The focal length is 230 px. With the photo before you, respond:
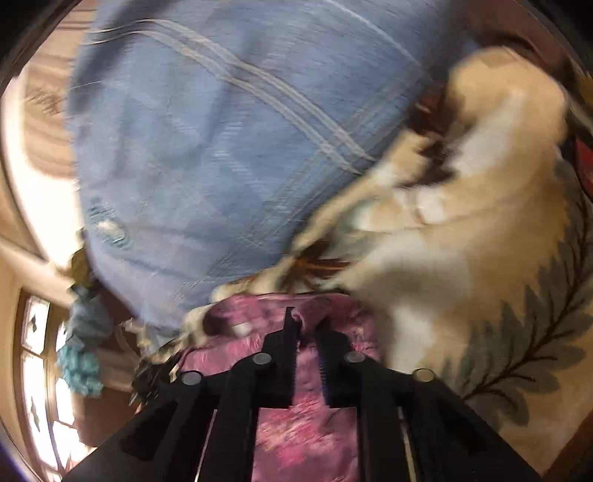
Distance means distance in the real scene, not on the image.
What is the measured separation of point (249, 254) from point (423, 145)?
0.629ft

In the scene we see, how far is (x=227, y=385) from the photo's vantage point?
6.2cm

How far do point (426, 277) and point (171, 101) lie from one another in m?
0.218

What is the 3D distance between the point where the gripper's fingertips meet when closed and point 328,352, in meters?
0.046

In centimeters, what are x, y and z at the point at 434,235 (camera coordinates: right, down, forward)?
(7.2, -1.0, 10.7)

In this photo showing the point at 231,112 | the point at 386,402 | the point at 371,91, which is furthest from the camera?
the point at 231,112

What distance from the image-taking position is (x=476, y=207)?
0.280 feet

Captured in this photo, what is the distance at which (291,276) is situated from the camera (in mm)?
211

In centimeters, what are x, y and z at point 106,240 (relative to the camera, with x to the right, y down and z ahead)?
(-39.0, -2.5, 33.4)

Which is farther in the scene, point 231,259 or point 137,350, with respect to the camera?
point 137,350

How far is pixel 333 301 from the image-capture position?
151 mm

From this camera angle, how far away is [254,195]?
17.6 cm

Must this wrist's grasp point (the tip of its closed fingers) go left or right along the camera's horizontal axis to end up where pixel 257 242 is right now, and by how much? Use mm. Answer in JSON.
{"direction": "left", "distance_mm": 43}

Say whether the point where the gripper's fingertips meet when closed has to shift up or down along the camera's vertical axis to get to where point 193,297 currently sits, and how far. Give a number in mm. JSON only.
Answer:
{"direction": "down", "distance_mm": 46}

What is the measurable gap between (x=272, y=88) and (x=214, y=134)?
0.060 metres

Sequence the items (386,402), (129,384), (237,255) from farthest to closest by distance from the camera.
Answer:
1. (129,384)
2. (237,255)
3. (386,402)

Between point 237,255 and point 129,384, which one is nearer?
point 237,255

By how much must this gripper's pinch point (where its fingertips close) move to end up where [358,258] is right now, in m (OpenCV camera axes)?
(0.039, -0.033, 0.024)

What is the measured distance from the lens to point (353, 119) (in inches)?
4.26

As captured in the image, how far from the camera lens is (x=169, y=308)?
472 millimetres

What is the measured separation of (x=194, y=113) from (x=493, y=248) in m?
0.208

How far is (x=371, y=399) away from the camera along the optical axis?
2.17 inches

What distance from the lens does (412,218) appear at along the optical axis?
0.116 meters

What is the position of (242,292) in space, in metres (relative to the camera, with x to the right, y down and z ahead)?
(-0.076, 0.051, 0.287)

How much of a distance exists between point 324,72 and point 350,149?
50mm

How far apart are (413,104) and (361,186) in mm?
65
